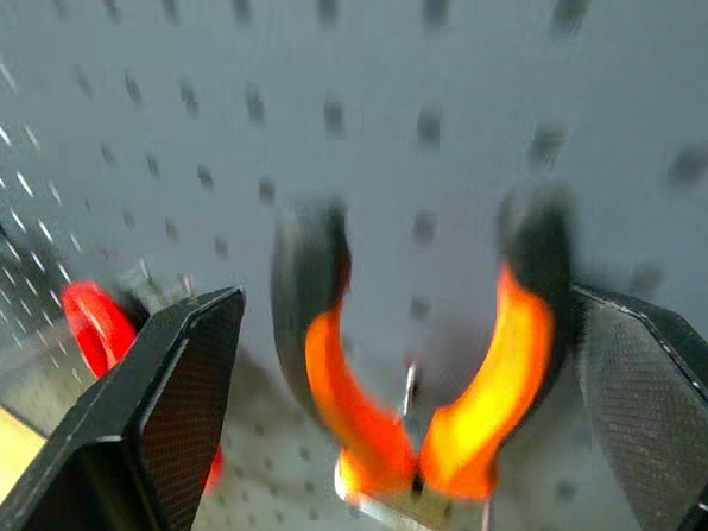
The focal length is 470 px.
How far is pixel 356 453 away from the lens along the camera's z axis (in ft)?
0.311

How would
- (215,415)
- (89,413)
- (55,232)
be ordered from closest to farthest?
(89,413) < (215,415) < (55,232)

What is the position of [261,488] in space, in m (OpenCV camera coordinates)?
(-0.044, 0.106, 0.221)

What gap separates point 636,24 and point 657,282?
5.1 centimetres

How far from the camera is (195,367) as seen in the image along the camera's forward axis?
73 millimetres

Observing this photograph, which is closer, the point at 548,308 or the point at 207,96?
the point at 548,308

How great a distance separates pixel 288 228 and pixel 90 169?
0.394ft

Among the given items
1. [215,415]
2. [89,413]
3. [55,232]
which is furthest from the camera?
[55,232]

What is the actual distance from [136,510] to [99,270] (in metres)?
0.148

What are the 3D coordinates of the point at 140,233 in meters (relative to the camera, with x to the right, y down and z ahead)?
(-0.074, -0.011, 0.162)

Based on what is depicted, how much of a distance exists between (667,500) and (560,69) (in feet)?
0.240

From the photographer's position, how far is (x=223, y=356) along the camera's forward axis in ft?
0.283

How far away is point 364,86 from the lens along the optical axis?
10.2 centimetres

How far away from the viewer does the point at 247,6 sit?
0.106 meters

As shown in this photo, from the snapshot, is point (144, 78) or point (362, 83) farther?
point (144, 78)

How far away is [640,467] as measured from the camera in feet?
0.238

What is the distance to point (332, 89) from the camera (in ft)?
0.348

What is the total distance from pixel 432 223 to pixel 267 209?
0.155 feet

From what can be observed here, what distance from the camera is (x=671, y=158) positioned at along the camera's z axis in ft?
0.280

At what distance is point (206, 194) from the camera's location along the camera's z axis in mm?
139

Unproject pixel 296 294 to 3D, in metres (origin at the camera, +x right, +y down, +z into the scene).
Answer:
(-0.009, 0.005, 0.075)

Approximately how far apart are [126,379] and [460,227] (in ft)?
0.246

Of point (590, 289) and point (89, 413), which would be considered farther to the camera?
point (590, 289)
